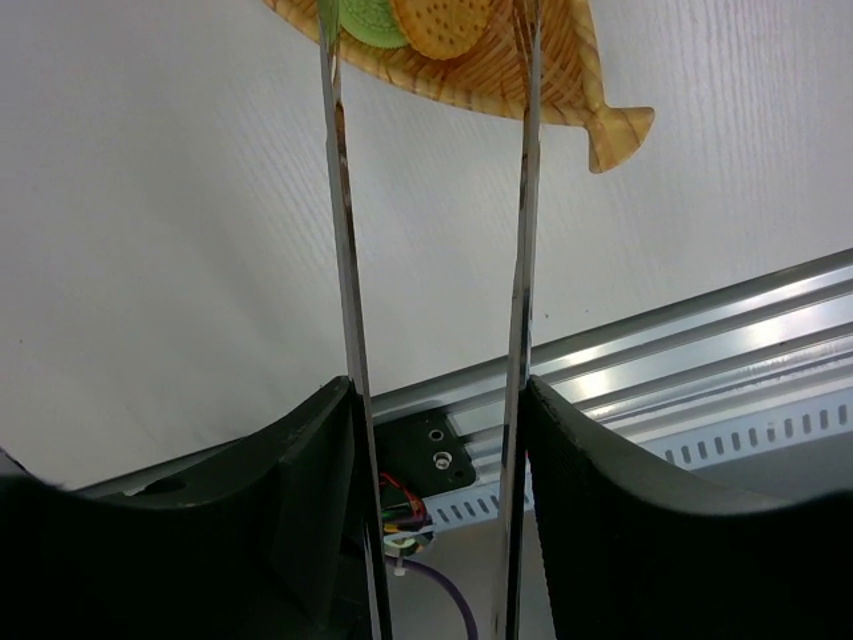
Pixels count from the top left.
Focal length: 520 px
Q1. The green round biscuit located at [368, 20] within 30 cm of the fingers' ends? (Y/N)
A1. Y

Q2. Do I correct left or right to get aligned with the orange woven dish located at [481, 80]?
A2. Right

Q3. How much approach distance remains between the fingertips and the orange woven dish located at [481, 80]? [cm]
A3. 13.7 cm

